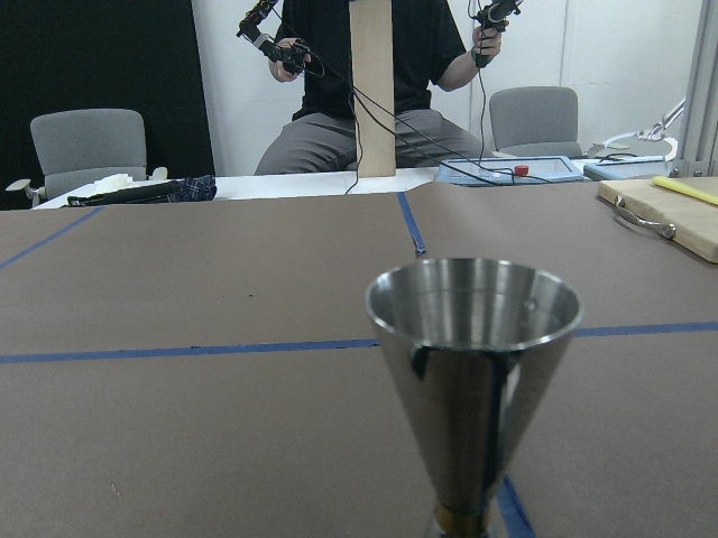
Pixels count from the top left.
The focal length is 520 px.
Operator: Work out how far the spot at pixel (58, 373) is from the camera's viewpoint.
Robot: about 32.0 cm
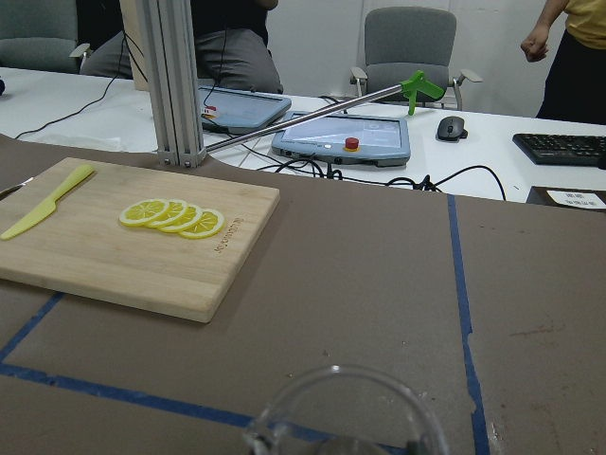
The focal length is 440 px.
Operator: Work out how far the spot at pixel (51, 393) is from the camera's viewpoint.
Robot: about 34.5 cm
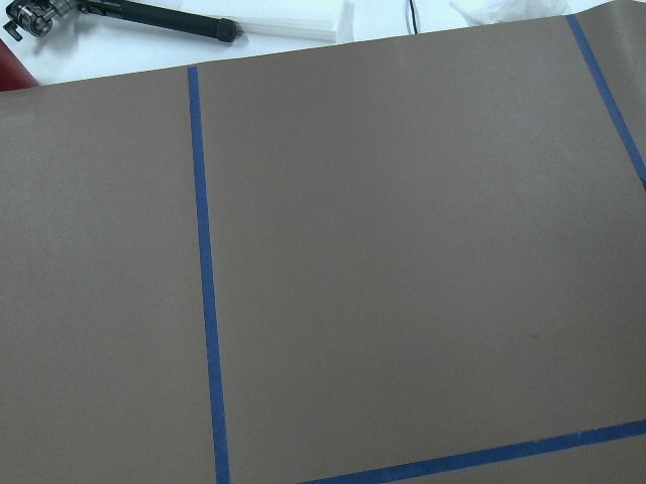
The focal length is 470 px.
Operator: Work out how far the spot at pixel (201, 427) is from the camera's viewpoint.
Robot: about 36.1 cm
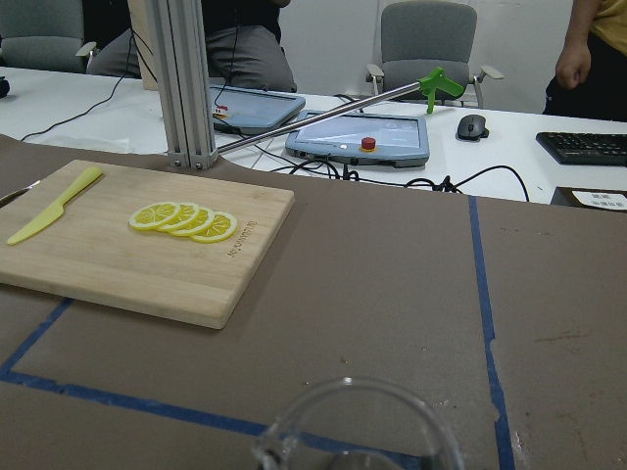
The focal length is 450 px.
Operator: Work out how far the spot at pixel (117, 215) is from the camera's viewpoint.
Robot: about 53.2 cm
